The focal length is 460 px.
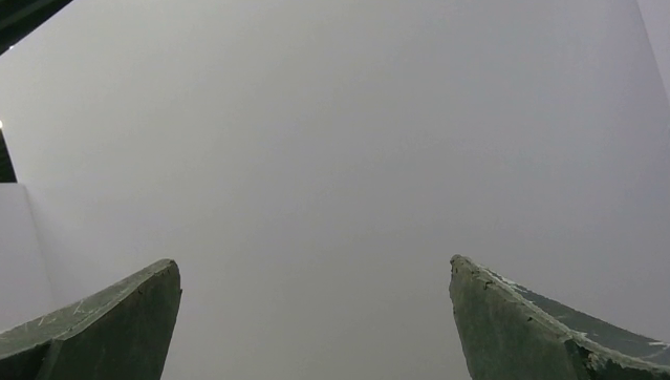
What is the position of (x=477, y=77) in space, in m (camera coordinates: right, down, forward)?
(0.209, -0.165, 0.686)

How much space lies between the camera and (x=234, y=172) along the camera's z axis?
807 millimetres

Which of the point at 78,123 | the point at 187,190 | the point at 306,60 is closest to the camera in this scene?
the point at 306,60

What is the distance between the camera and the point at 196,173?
83.0 cm

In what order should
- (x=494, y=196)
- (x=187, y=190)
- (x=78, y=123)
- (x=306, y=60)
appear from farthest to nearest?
(x=78, y=123), (x=187, y=190), (x=306, y=60), (x=494, y=196)

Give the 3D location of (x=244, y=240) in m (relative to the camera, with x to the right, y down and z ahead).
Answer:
(-0.163, 0.092, 0.811)

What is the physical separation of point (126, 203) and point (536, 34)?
0.772 meters

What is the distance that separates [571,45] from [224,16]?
0.547m

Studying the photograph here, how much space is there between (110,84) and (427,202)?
25.23 inches

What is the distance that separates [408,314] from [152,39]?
0.669 meters

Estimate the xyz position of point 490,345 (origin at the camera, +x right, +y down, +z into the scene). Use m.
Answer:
(0.038, 0.038, 0.112)

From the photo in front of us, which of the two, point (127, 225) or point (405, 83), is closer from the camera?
point (405, 83)

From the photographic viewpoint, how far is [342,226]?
2.485 feet

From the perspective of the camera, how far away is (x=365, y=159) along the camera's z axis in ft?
2.427

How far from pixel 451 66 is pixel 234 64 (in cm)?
36.3

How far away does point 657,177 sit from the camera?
63.3 cm

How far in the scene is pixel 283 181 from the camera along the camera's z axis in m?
0.782

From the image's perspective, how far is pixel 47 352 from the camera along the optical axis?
0.260 ft

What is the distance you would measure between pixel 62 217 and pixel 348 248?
630 millimetres

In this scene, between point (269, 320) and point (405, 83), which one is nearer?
point (405, 83)

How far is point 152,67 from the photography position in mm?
842

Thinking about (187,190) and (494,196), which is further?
(187,190)

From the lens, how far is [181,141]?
83.4 centimetres
